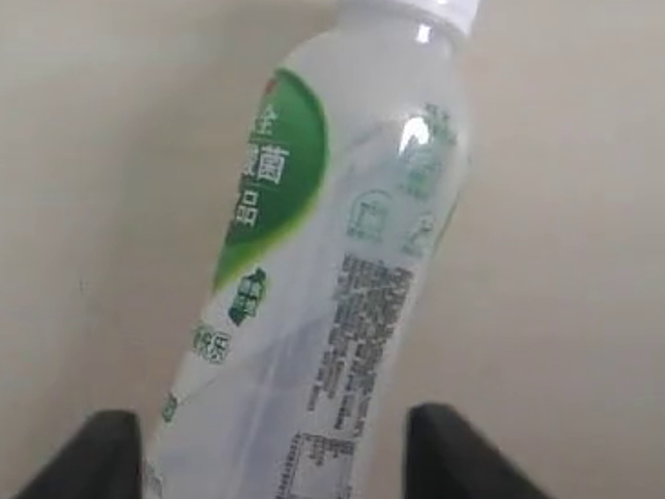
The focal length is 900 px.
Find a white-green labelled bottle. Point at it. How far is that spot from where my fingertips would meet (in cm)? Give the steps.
Where the fingertips would meet: at (275, 476), depth ≈ 12.0 cm
White-green labelled bottle: at (321, 277), depth ≈ 23.9 cm
Forward = object depth − fingertip depth = 23.9 − 12.0 = 11.9 cm
Right of the fingertips ≈ 1.4 cm
Down from the fingertips ≈ -2.0 cm
Straight-line distance = √(forward² + right² + down²) = √(11.9² + 1.4² + (-2.0)²) = 12.1 cm
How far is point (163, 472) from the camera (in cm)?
24.7
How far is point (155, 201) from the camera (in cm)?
31.9
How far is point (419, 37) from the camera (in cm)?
25.9
